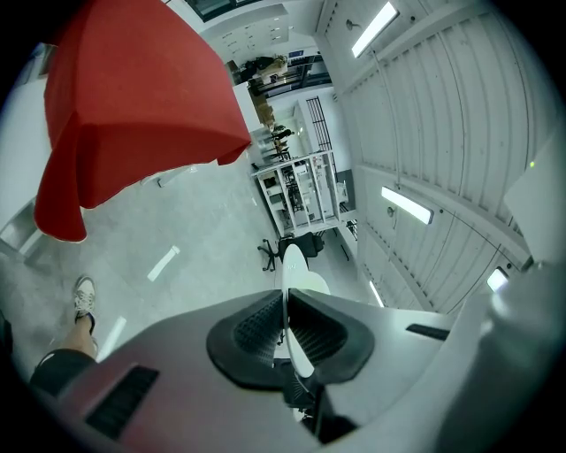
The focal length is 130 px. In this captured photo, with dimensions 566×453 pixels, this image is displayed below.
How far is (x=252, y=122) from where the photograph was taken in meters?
0.727
